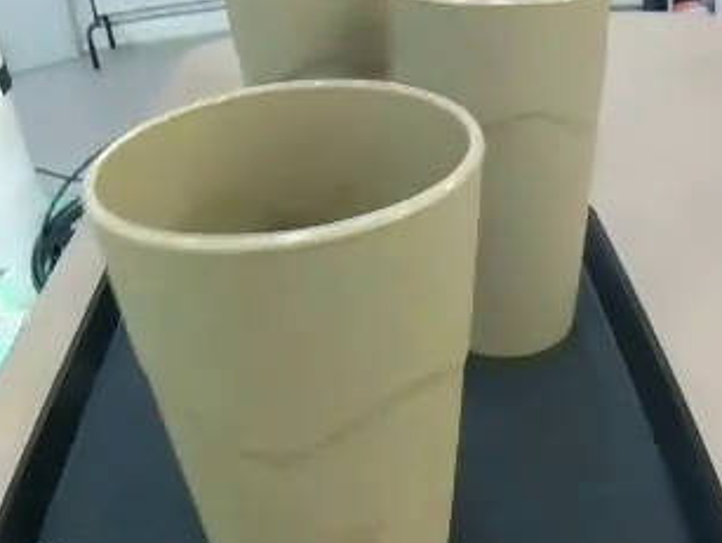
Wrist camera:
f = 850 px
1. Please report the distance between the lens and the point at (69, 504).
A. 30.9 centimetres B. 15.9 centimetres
A
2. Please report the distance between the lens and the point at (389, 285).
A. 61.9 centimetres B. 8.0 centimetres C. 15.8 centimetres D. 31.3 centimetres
C
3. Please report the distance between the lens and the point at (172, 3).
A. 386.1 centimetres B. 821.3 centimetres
A
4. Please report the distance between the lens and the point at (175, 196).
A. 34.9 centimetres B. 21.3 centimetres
B
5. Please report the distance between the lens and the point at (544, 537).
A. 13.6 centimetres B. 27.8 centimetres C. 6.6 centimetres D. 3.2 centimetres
B
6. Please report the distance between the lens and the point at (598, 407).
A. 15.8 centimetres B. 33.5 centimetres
B
